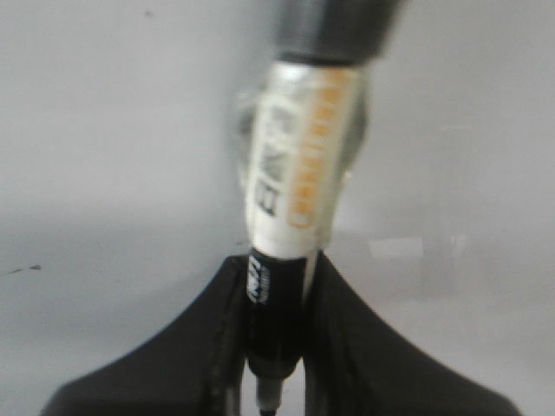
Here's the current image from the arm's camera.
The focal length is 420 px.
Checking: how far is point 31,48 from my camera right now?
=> 8.5 centimetres.
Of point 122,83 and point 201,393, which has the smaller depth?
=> Point 201,393.
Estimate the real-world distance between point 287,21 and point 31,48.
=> Roughly 5.3 centimetres in a straight line.
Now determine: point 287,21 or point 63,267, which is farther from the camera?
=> I'd go with point 63,267.
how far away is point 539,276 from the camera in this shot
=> Estimated at 13.8 centimetres.
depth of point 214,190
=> That's 10.6 centimetres.
